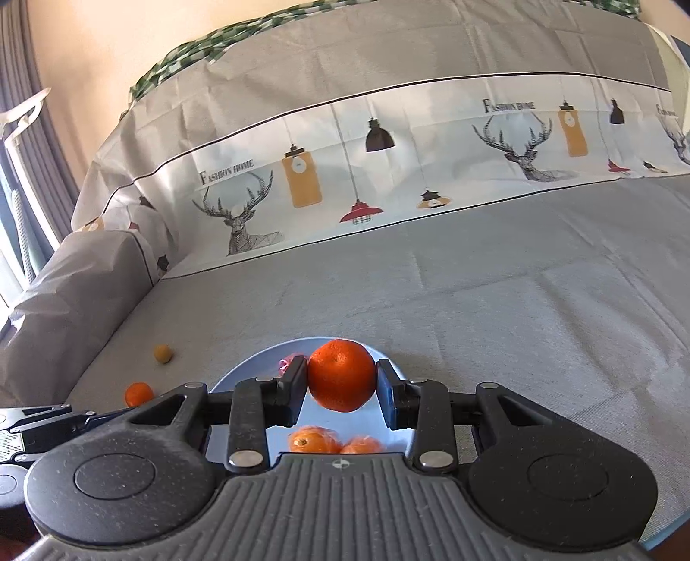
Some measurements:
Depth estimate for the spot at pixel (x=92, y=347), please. Roughly 39.3 cm.
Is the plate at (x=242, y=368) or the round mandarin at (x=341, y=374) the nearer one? That would be the round mandarin.
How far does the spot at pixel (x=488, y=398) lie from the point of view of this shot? 8.2 cm.
